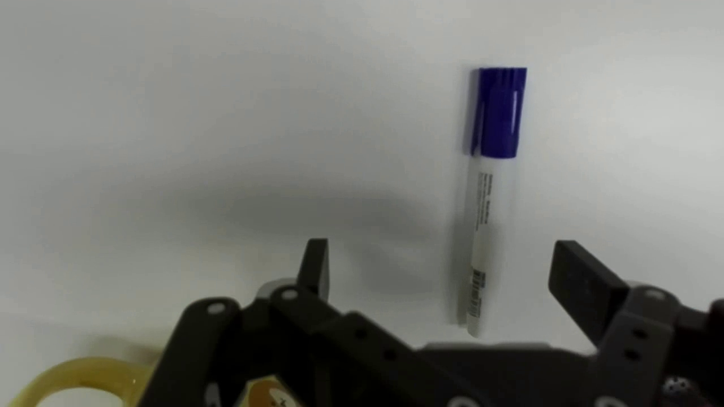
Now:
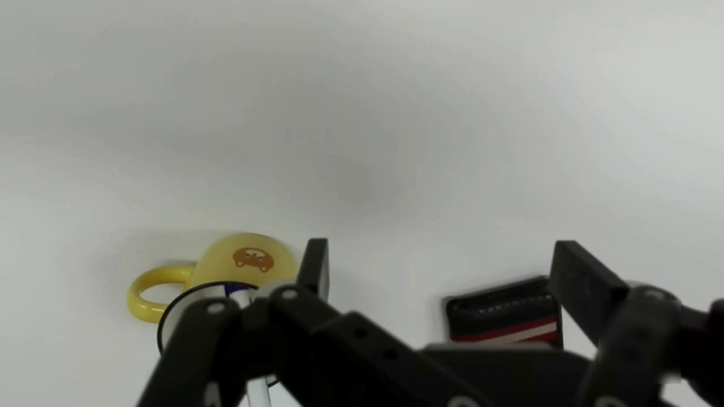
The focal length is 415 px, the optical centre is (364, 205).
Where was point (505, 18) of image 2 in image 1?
out of view
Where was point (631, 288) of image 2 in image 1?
on the gripper
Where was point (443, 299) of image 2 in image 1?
hidden
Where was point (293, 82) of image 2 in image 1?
out of view
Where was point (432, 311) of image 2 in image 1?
hidden
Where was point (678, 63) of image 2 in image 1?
out of view
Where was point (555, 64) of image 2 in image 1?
out of view
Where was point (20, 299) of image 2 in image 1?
out of view
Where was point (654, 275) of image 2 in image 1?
out of view
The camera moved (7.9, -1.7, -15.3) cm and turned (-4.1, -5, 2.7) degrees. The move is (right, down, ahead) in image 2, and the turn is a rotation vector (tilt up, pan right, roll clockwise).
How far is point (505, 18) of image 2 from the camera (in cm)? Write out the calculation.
In image 1: out of view, so can't triangulate
Depth ≈ 30.1 cm
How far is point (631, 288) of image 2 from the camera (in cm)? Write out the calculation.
In image 1: it moves with the camera, so can't triangulate
Depth ≈ 12.2 cm
